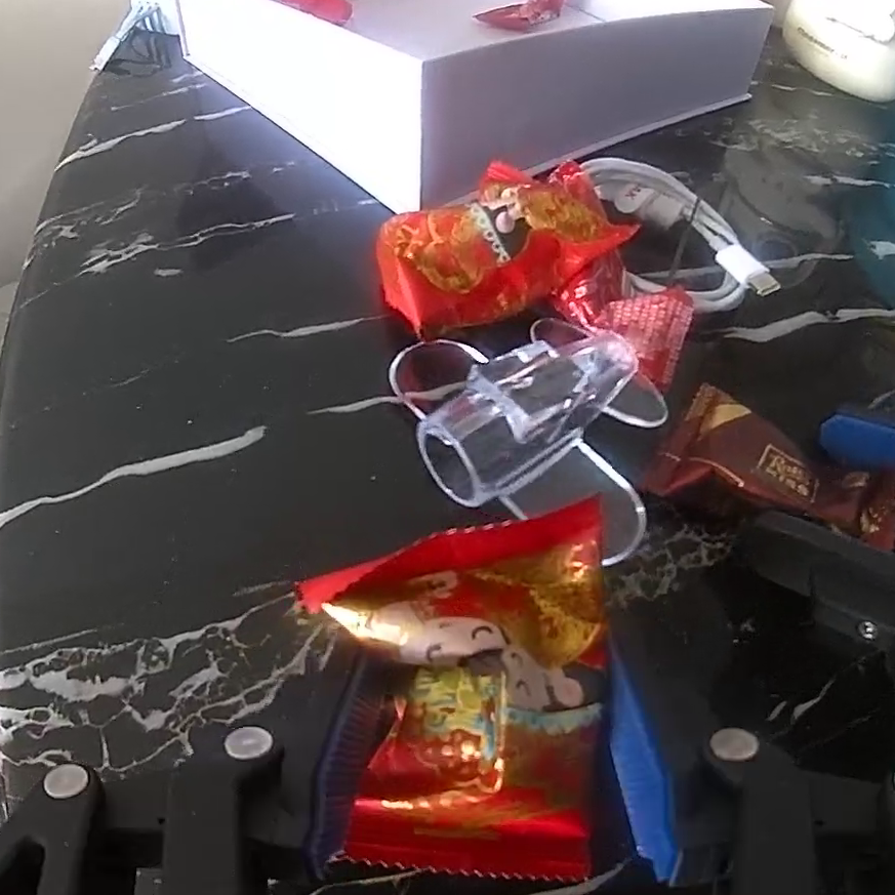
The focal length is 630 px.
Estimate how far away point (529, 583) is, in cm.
11.0
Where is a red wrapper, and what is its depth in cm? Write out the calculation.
Location: (476, 263)
Edge pixels: (476, 200), (532, 303)
Span in pixels = √((532 − 476)² + (303 − 200)²) = 117 px
True span ≈ 3.0 cm
Depth = focal length × true span / span in pixels = 630 × 3.0 / 117 = 16.2 cm
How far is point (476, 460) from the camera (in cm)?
12.9
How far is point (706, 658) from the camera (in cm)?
13.2
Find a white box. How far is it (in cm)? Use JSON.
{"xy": [459, 111], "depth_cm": 17.1}
